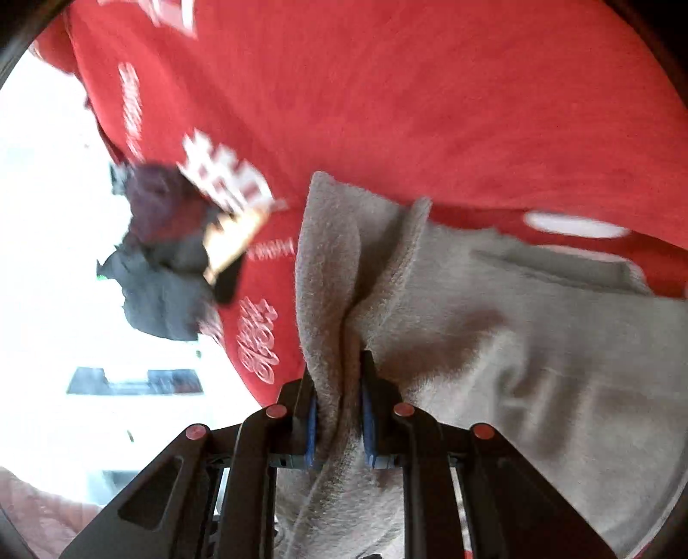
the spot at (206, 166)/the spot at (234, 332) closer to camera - The spot at (206, 166).
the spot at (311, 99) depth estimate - 18.9 cm.
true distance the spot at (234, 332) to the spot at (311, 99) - 62.5 cm.
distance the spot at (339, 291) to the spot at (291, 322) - 37.3 cm.
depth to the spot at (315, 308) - 10.7 cm.
